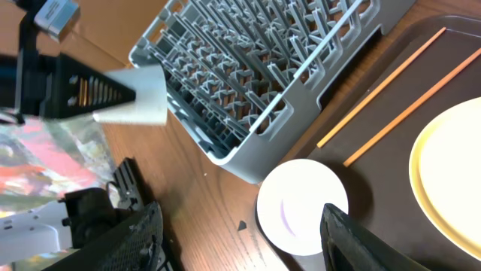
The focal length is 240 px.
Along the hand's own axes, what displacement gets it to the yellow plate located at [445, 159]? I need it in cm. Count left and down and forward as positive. [-24.3, 7.3, 17.7]
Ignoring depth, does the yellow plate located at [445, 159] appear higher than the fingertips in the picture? yes
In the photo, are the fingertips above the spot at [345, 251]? yes
